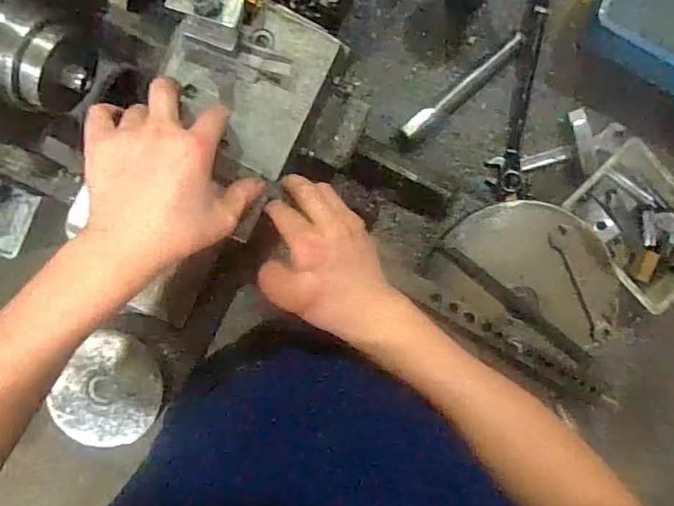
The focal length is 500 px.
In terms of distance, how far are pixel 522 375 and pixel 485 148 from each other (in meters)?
0.275

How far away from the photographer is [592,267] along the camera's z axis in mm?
455

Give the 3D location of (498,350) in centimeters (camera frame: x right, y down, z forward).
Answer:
(15.4, 9.2, 46.1)

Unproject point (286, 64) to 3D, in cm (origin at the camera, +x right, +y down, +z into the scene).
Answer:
(-3.6, -14.3, 38.9)

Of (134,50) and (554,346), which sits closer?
(554,346)

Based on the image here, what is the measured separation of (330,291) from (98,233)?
0.476 ft

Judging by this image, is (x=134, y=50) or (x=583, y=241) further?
(x=134, y=50)

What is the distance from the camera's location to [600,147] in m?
0.580

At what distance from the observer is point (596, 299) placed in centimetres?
45.6

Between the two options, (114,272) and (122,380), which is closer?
(114,272)

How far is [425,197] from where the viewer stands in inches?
19.49

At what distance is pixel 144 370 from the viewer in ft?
1.504

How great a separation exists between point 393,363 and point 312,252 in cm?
9.8

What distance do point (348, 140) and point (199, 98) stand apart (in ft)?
0.429

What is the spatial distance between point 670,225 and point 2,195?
0.814 metres

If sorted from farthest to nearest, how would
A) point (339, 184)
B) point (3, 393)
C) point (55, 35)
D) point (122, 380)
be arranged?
point (339, 184), point (122, 380), point (55, 35), point (3, 393)

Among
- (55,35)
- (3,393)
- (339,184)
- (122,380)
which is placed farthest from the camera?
(339,184)

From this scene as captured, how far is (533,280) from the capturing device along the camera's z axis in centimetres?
45.5

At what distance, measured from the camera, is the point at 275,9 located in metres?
0.398

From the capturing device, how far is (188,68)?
1.323ft

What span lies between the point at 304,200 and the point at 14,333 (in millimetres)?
191

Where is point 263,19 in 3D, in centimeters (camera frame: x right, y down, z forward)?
(-5.5, -18.2, 40.1)

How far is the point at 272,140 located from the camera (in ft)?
1.322
